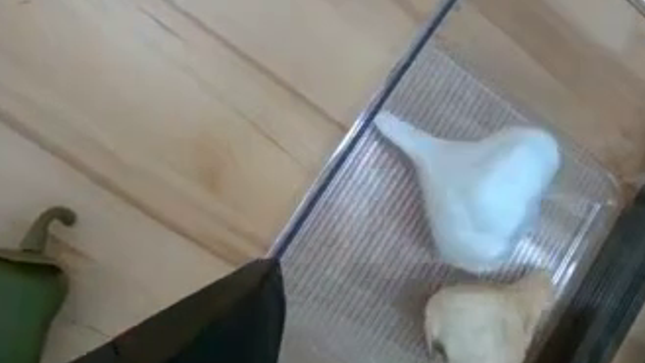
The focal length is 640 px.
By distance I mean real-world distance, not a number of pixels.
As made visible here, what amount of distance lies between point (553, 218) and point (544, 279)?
0.097ft

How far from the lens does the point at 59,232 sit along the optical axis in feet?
0.819

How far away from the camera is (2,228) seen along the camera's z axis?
24.6 centimetres

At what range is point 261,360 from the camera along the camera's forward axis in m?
0.097

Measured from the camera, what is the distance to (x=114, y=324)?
0.254 metres

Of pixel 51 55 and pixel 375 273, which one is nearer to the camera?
pixel 51 55

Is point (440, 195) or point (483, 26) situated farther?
point (483, 26)

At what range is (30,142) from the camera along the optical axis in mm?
247

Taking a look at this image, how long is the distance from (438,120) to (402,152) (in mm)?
23

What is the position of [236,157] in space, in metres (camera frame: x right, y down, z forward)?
(-0.033, -0.009, 0.260)

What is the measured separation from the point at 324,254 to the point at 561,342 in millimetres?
122

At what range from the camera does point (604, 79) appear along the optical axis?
0.290 metres

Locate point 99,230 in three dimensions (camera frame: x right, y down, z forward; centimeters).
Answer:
(-8.1, 1.8, 25.2)

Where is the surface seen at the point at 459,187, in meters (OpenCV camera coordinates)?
(0.053, 0.002, 0.240)

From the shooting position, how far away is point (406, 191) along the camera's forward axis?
0.885 ft

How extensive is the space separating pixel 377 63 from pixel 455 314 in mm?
109

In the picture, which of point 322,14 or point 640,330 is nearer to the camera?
point 322,14

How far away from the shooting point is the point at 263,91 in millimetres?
261

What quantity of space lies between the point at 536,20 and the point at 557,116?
0.150 ft

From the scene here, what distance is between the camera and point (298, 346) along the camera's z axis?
0.266 metres

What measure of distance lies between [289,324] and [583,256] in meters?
0.143
